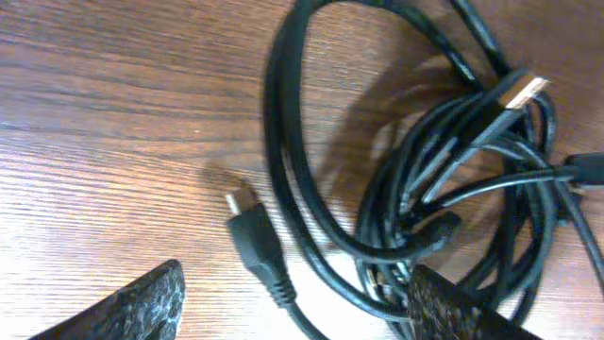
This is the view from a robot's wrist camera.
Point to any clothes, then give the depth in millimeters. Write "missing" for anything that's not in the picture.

missing

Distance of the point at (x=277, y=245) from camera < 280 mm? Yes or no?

yes

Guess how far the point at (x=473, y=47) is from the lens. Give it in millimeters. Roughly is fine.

148 mm

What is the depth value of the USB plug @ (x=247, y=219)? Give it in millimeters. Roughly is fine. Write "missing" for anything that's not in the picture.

129 mm

